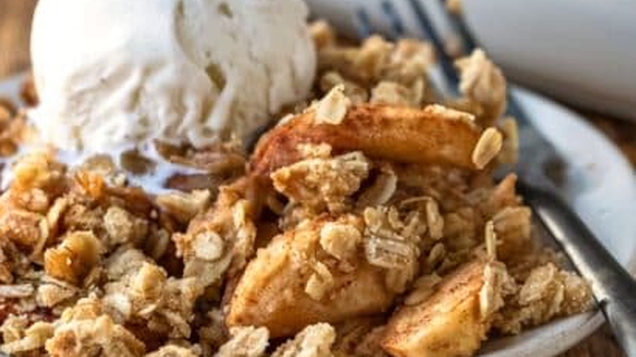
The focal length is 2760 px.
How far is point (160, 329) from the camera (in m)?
0.525
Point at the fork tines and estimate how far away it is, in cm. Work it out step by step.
Location: (425, 27)
Endpoints: (359, 8), (475, 45)
Apparent size = √((475 − 359)² + (45 − 8)²) = 122 px
True size ≈ 2.8 cm
Depth = focal length × true size / apparent size = 2760 × 2.8 / 122 = 63.3 cm
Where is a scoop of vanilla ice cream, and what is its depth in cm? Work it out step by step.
Location: (165, 34)
Endpoints: (31, 41), (307, 31)
Apparent size = √((307 − 31)² + (41 − 31)²) = 276 px
True size ≈ 5.7 cm
Depth = focal length × true size / apparent size = 2760 × 5.7 / 276 = 57.0 cm
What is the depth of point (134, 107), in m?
0.561
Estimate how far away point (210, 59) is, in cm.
56.5
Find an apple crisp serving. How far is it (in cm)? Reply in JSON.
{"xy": [233, 233], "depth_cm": 53.5}
